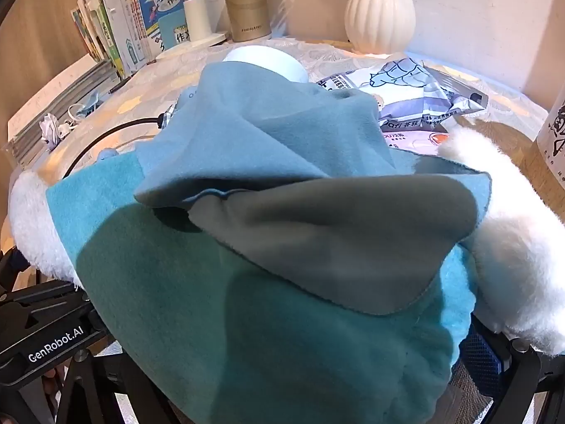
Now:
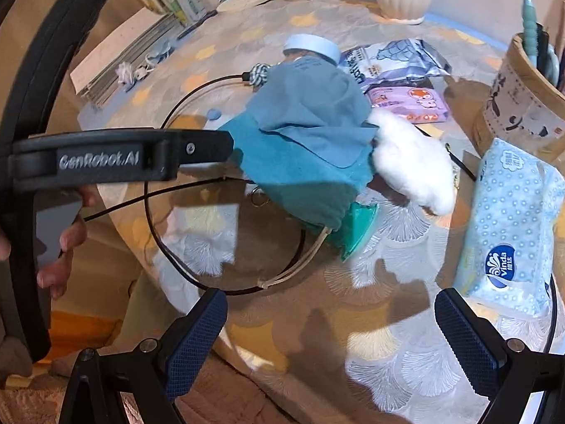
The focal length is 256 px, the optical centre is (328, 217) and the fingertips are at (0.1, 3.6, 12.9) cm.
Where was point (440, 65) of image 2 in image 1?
[466, 96]
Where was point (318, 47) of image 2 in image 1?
[275, 64]
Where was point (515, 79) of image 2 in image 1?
out of view
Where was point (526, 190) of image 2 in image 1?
out of view
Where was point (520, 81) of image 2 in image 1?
out of view
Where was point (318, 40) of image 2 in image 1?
[276, 54]
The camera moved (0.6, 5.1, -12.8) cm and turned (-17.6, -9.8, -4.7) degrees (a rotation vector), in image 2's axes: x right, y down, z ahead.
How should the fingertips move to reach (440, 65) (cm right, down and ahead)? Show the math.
Match in image 1: (466, 96)
Lens distortion: noticeable, but triangulation still works here
With the camera's turn undone = (466, 96) rotated by (17.6, 9.8, 4.7) degrees = (593, -30)
Shift in x = 593 − 440 = 153 px
Pixels from centre = 593 − 328 = 265 px
Depth = (focal length × move right − pixels from centre × move ahead) ÷ shift = (256 × 0.6 − 265 × (-12.8)) ÷ 153 = (153.6 − (-3392)) ÷ 153 = 3545.6 ÷ 153 = 23.2 cm
Right of the camera ≈ 12.7 cm
Down from the camera ≈ -17.3 cm
Offset = (right, down, depth) − fingertips = (12.7, -17.3, 23.2) − (0.1, 3.6, 12.9) = (12.6, -20.9, 10.3) cm
Between the fingers? no
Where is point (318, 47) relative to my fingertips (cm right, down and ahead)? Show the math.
Match in image 1: (275, 64)
Lens distortion: too large to triangulate
Estimated depth ≈ 22.9 cm
Right of the camera ≈ -1.1 cm
Down from the camera ≈ -18.3 cm
Offset = (right, down, depth) − fingertips = (-1.1, -18.3, 22.9) − (0.1, 3.6, 12.9) = (-1.2, -21.9, 10.0) cm
Between the fingers? no
